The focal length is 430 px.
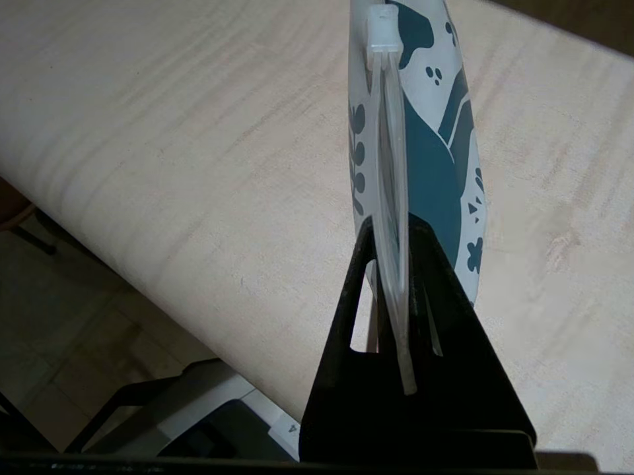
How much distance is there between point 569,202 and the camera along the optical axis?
0.162 meters

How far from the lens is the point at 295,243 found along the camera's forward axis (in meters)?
0.179

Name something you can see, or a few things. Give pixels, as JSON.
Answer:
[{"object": "slider", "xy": [385, 30]}]

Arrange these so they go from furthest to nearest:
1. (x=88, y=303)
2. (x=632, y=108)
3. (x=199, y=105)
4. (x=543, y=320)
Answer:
(x=88, y=303)
(x=199, y=105)
(x=632, y=108)
(x=543, y=320)

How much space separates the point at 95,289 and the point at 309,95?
1.035 metres

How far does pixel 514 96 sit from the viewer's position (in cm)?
18.5

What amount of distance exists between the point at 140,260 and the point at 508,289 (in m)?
0.157

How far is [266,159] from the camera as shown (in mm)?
197

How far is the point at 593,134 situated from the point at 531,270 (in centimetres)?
6.8

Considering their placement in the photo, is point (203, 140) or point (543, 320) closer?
point (543, 320)

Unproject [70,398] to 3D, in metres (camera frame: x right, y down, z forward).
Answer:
(-0.542, 0.357, 0.996)

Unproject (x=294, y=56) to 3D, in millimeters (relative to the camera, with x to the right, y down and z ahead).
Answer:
(-11, -91, 217)

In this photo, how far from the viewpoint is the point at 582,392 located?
0.452 feet

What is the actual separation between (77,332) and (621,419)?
1.136 meters

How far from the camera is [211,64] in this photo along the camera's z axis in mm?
225

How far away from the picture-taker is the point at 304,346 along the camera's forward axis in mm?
165

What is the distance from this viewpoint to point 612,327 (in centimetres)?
14.3
